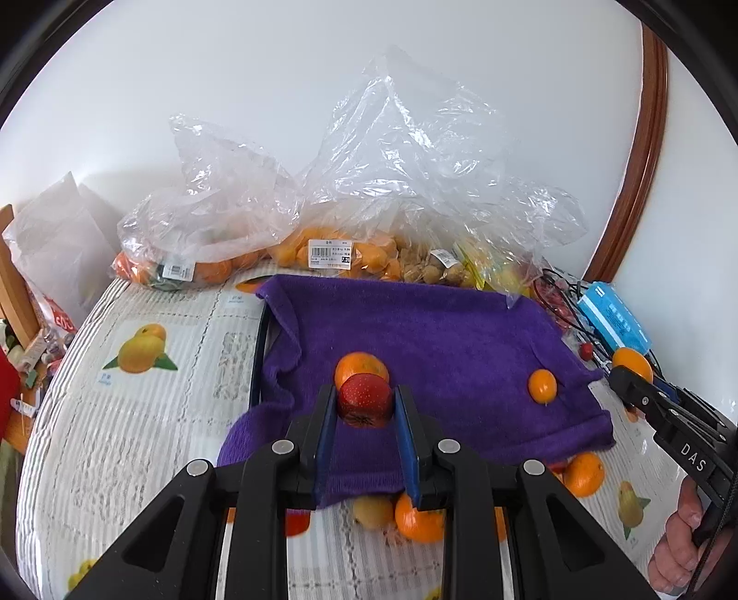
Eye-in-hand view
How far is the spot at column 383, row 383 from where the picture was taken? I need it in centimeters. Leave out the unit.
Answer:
11.4
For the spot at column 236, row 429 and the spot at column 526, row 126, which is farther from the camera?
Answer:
spot at column 526, row 126
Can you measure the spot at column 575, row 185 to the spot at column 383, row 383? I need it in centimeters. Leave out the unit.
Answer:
60.7
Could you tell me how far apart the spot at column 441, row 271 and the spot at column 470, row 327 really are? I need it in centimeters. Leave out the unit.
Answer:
8.9
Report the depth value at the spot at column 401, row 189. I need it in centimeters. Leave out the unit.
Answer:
18.4
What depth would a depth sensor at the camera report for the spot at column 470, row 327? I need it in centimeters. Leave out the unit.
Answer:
32.6
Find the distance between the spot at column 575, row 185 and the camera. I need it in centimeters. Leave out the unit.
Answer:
41.6
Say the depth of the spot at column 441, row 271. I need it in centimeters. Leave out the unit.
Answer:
36.7
